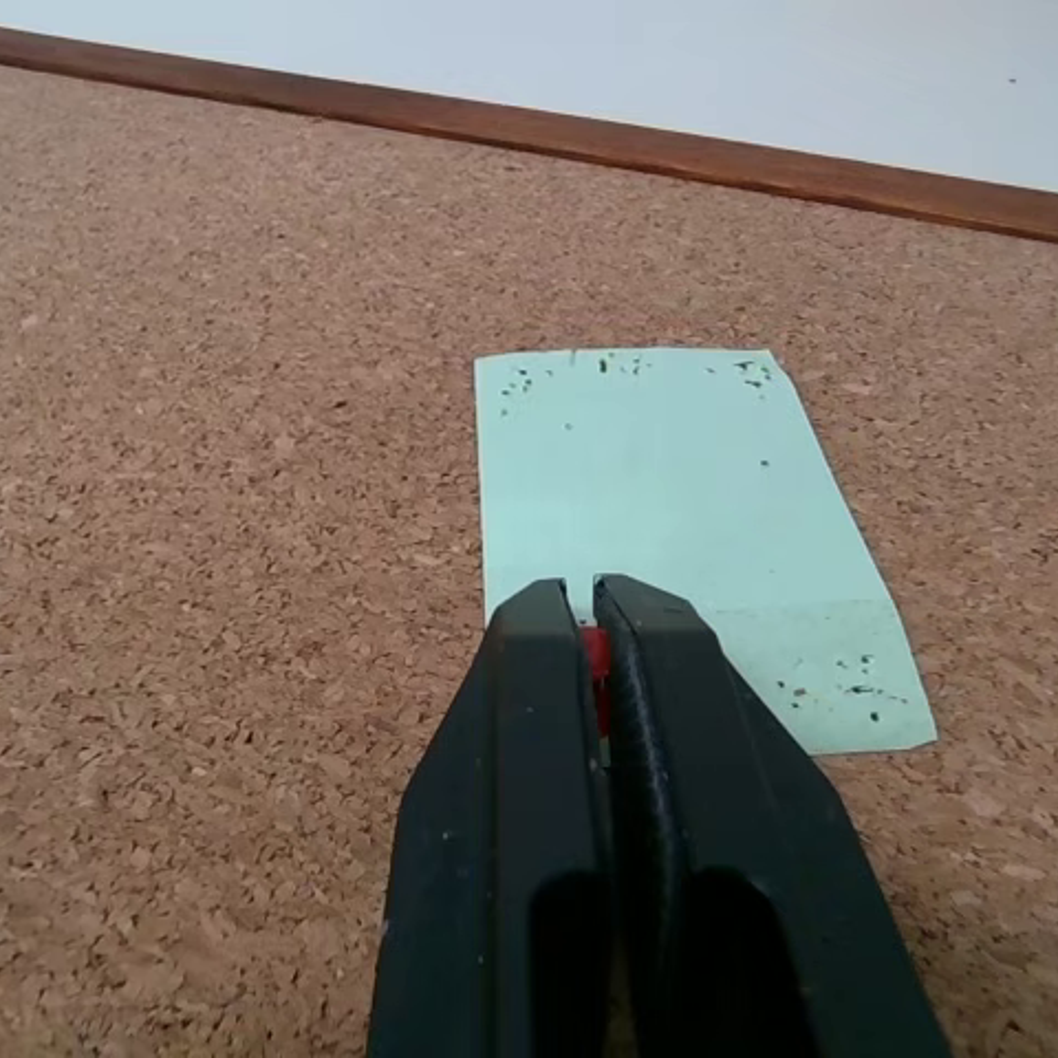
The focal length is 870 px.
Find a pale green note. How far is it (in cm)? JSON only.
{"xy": [668, 468], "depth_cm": 12.6}
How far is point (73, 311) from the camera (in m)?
0.156
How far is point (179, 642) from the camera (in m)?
0.106
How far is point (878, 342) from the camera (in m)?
0.148
